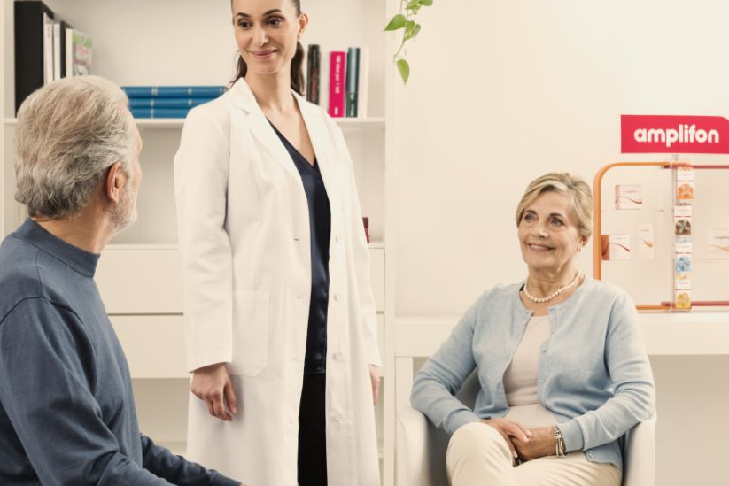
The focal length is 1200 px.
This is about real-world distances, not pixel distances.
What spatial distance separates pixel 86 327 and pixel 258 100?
107 centimetres

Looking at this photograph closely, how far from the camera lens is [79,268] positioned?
1840mm

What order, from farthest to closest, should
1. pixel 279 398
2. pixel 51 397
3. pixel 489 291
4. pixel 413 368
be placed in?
pixel 413 368 > pixel 489 291 > pixel 279 398 > pixel 51 397

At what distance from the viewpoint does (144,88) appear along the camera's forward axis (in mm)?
3775

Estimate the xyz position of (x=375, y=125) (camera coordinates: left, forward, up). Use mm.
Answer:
(-35, 3905, 382)

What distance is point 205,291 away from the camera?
8.41 feet

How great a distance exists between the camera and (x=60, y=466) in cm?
168

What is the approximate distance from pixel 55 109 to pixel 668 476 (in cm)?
286

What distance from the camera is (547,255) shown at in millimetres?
3032

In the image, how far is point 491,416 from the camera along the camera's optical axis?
119 inches

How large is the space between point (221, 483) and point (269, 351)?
58 centimetres

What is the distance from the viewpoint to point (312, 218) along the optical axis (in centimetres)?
267

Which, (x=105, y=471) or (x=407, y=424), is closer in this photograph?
(x=105, y=471)

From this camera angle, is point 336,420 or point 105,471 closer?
point 105,471

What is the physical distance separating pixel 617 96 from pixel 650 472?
5.26ft

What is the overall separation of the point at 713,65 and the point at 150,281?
2002 millimetres

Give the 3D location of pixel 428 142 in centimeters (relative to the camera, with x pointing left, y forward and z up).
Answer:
(-22, 405, 34)

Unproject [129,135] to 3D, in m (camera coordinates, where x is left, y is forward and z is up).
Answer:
(0.37, 1.89, 0.17)

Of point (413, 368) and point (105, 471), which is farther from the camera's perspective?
point (413, 368)

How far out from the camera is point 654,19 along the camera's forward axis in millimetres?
4041

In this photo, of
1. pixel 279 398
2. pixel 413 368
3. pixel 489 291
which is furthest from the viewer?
pixel 413 368

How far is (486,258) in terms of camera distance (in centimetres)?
405

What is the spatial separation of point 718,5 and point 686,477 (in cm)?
160
